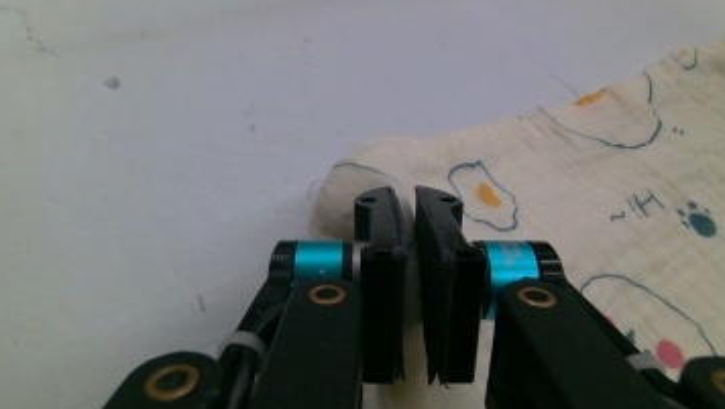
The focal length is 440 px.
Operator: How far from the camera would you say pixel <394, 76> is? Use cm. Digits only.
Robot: 20.2
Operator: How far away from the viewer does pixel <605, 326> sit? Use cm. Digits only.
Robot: 7.2
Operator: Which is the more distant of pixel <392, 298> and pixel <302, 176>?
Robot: pixel <302, 176>
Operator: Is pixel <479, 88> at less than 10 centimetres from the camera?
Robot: nope
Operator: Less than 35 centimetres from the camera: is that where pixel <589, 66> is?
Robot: yep
